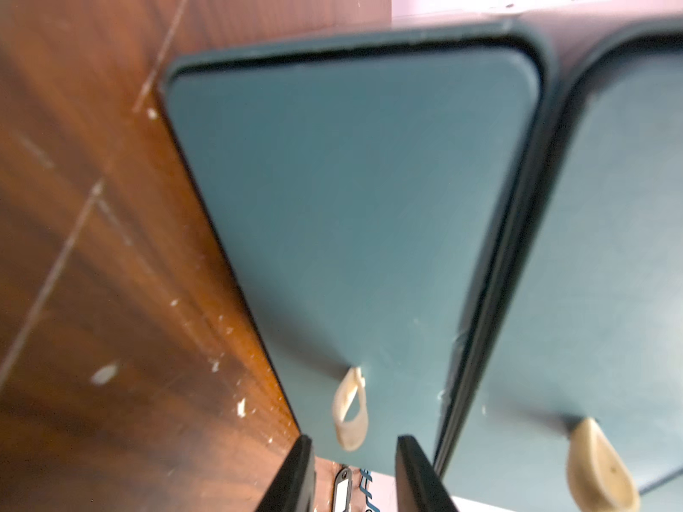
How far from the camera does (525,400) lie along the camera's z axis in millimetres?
81

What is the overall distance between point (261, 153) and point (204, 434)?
3.19 inches

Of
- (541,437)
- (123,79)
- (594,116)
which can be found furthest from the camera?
(541,437)

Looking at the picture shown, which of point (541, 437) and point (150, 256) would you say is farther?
point (541, 437)

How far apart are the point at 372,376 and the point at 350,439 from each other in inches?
0.82

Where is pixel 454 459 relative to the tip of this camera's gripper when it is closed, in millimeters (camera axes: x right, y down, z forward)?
(45, 24, 25)

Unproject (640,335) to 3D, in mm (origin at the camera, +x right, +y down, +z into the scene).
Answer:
(66, 16, 59)

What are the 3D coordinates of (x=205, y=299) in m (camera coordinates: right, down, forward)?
(-0.040, 0.013, 0.087)

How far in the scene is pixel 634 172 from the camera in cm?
4.4

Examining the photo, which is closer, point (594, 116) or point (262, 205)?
point (594, 116)

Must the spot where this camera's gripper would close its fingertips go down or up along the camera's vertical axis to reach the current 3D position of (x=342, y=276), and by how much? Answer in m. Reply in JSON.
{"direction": "up", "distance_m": 0.052}

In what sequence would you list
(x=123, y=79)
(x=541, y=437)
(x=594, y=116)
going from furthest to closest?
(x=541, y=437), (x=123, y=79), (x=594, y=116)

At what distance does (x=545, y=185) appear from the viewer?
0.049 m

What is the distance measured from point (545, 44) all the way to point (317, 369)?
10.4 centimetres

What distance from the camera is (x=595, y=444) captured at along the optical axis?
0.075 metres

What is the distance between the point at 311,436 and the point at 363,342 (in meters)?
0.096

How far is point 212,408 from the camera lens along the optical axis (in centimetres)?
9.2

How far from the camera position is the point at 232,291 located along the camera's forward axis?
3.88 inches

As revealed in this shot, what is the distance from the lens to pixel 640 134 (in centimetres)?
4.1

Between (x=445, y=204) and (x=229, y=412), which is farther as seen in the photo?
(x=229, y=412)

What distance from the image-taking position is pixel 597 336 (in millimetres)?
62

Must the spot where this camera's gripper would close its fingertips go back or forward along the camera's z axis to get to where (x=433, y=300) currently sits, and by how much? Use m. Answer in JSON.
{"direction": "back", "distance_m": 0.017}

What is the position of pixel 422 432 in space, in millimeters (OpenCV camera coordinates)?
(35, 72, 117)

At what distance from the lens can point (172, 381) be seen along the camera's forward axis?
76mm

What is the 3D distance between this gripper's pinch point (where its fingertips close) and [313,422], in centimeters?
5.8

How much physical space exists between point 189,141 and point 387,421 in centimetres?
11.7

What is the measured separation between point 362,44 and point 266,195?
3.5 cm
